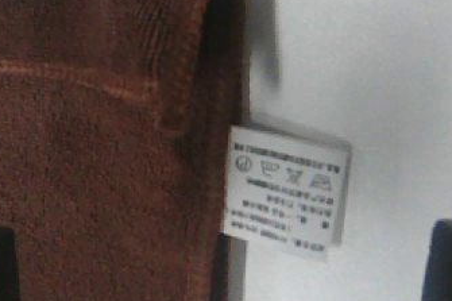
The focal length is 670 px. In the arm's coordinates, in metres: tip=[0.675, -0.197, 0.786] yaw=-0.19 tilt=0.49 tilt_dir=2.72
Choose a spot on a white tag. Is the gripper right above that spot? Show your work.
White tag: at (285, 189)
Where the gripper would land: (265, 224)
Gap right in the picture ≈ 0.003 m
Gap up in the picture ≈ 0.009 m
Picture right, in the arm's axes = (cos(yaw), sin(yaw)) = (cos(-0.19), sin(-0.19)) = (0.982, -0.189)
Picture up, in the arm's axes = (-sin(yaw), cos(yaw)) = (0.189, 0.982)
Move = gap right · picture right + gap up · picture up = 0.003 · (0.982, -0.189) + 0.009 · (0.189, 0.982) = (0.005, 0.008) m
Goal = tip + move = (0.675, -0.197) + (0.005, 0.008) = (0.680, -0.189) m
Length of the move = √(0.005² + 0.008²) = 0.009 m
Lined up (within 0.02 m)? 0.009 < 0.02, so yes
